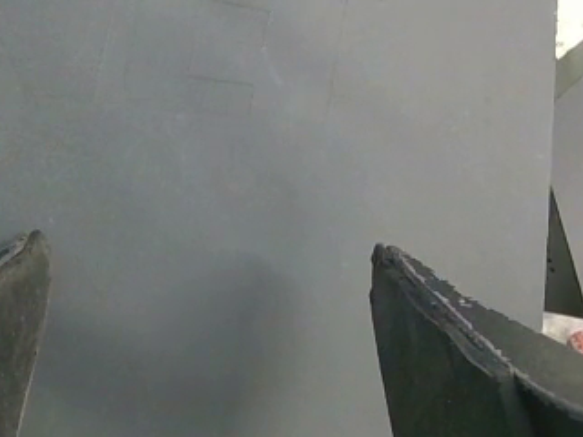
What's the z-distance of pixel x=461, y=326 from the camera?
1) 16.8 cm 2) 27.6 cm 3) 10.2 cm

3

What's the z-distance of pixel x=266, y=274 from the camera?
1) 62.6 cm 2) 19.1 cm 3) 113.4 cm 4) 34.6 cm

2

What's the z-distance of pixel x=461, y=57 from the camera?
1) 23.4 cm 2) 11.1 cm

1

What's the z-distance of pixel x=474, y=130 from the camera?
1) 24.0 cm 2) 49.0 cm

1

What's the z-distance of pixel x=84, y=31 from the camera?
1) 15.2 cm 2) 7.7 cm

1

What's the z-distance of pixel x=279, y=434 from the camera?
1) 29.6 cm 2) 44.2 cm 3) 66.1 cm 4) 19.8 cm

4

